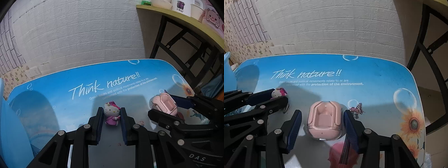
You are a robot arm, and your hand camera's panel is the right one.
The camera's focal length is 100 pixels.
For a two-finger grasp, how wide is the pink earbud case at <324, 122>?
0.038 m
